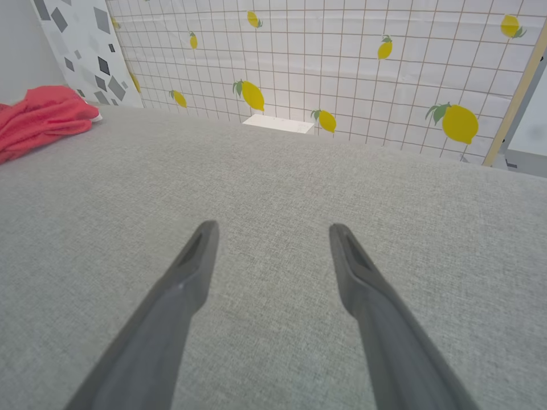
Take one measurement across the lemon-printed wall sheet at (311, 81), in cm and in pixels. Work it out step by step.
Actual span ≈ 119.6 cm
Edge pixels: (138, 81), (519, 81)
Span in pixels = 519 − 138 = 381 px
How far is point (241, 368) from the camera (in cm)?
13.5
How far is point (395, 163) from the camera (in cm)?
27.9
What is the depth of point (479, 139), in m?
0.662
